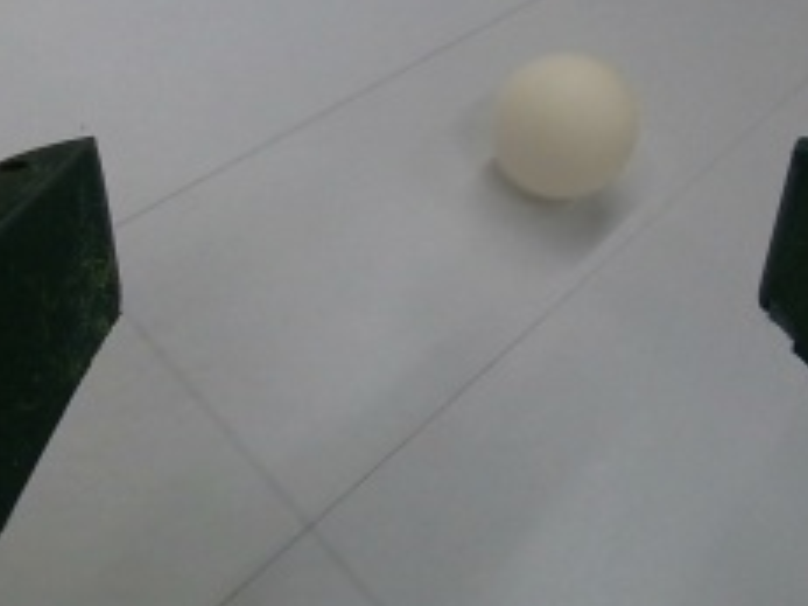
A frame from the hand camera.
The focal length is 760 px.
the cream-white ball at (564, 103) - width: 1.5 inches
